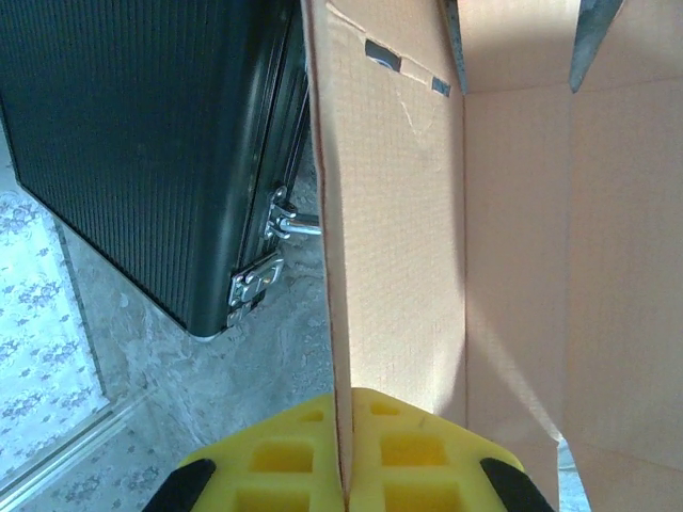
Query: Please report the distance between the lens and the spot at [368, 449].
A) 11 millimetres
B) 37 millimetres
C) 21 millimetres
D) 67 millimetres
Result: D)
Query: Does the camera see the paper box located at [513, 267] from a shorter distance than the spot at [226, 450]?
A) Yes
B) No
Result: B)
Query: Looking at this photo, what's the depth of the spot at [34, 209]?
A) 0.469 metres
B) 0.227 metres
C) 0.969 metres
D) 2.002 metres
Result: A)
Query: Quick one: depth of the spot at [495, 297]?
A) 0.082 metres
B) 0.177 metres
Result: B)
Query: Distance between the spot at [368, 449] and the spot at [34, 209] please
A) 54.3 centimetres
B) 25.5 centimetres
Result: A)
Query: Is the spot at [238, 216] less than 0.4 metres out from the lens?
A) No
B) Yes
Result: B)
